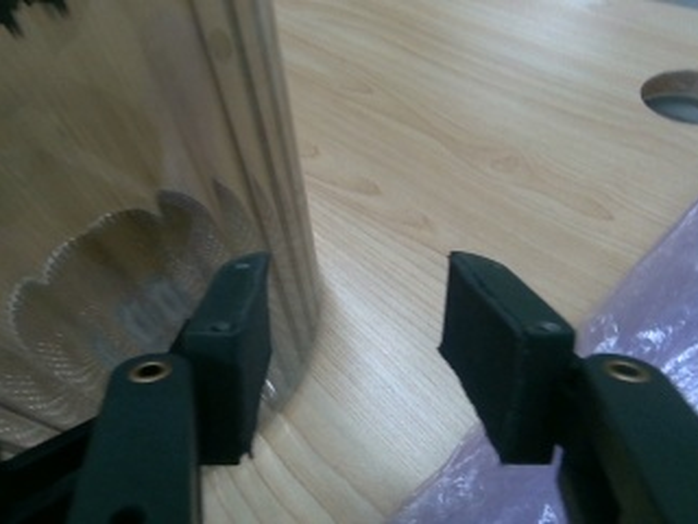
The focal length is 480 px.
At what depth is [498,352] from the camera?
0.262 feet

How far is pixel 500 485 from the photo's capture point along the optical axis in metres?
0.17

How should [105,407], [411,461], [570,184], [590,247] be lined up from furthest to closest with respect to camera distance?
[570,184] → [590,247] → [411,461] → [105,407]

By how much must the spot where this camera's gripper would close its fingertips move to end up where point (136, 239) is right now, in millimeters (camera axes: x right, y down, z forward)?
(-57, -12, 8)

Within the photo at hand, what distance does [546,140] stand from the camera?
0.26 meters

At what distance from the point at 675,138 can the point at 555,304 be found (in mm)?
125

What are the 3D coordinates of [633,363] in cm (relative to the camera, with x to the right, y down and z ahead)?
(4.2, 1.5, 7.2)

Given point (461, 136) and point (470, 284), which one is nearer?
point (470, 284)

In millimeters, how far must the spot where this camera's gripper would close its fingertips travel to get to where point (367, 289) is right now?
108

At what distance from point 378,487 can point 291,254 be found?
91 millimetres

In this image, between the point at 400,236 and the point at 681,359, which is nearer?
the point at 681,359

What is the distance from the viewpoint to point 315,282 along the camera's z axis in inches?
8.48

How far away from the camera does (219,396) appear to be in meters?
0.07

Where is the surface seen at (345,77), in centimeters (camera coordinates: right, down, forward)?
(-0.3, -12.6, 32.4)

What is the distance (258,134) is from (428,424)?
122mm

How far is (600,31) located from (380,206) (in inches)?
8.03

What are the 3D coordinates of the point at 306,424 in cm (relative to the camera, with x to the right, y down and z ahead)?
(-1.7, 6.4, 18.6)

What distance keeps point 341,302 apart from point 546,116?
164 mm

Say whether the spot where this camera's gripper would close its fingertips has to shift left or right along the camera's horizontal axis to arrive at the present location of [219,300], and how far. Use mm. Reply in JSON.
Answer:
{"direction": "left", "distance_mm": 23}

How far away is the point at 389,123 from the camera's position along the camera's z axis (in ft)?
0.95

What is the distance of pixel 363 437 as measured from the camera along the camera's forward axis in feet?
0.59

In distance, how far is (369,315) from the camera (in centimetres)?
21.2

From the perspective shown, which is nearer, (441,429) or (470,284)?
(470,284)

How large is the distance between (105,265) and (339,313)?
0.12 meters

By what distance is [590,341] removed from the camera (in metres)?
0.19

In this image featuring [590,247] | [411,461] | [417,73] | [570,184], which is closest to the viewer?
[411,461]

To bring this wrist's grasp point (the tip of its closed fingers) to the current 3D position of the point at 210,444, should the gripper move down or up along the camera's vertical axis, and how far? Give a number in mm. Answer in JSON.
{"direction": "down", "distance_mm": 22}
